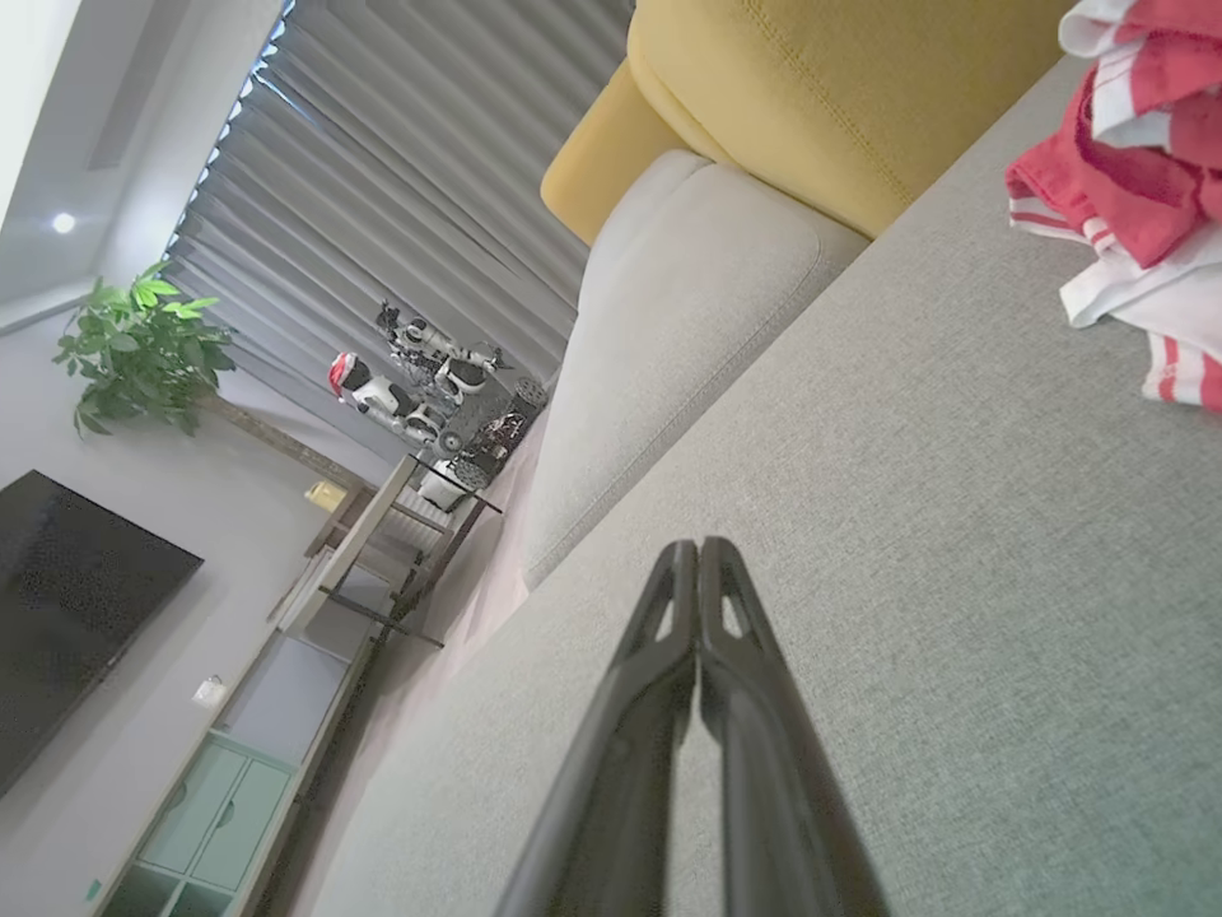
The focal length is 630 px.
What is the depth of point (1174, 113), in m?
0.15
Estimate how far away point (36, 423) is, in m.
2.64
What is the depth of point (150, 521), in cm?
271.2
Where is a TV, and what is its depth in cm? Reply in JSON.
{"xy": [3, 637], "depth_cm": 200.1}
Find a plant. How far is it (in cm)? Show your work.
Position in the image: (139, 350)
Edge pixels: (123, 287), (165, 423)
Size in the image = sqrt((165 - 123)^2 + (423 - 287)^2) = 142 px
Physical size ≈ 66.4 cm
Distance = focal length * physical size / size in the image = 630 * 66.4 / 142 = 294.6 cm
